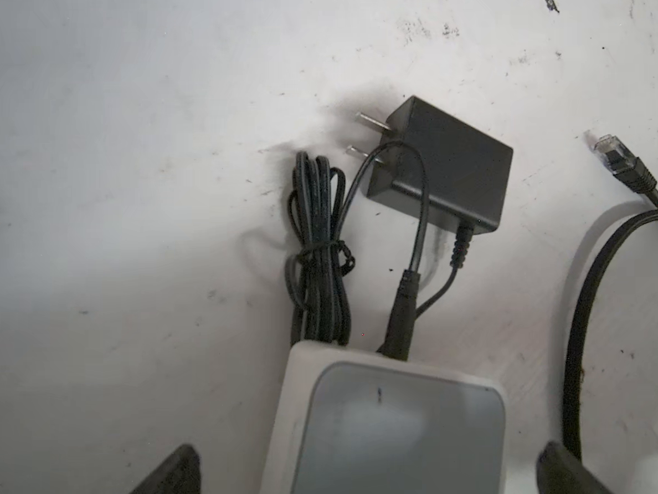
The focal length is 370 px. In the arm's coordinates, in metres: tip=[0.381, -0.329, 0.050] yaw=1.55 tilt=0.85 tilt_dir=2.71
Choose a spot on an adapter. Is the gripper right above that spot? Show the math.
Adapter: at (466, 158)
Spot straight below the gripper: (358, 459)
Gap right in the image ≈ 0.046 m
Gap up in the image ≈ 0.093 m
Image right, in the arm's axes = (cos(yaw), sin(yaw)) = (cos(1.55), sin(1.55)) = (0.021, 1.000)
Image up, in the arm's axes = (-sin(yaw), cos(yaw)) = (-1.000, 0.021)
Move = gap right · image right + gap up · image up = 0.046 · (0.021, 1.000) + 0.093 · (-1.000, 0.021) = (-0.092, 0.048) m
Target = tip + move = (0.381, -0.329) + (-0.092, 0.048) = (0.289, -0.281) m
Distance to move = √((-0.092)² + 0.048²) = 0.104 m
Lined up (within 0.02 m)? 0.104 ≥ 0.02, so no
